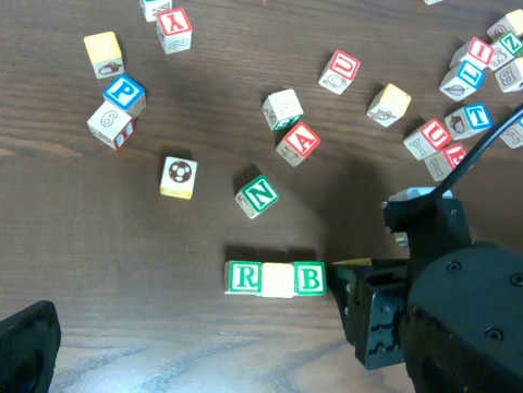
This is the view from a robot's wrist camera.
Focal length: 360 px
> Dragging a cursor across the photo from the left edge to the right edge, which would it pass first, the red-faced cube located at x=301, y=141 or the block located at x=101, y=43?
the block
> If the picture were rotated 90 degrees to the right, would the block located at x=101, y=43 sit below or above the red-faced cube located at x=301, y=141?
above
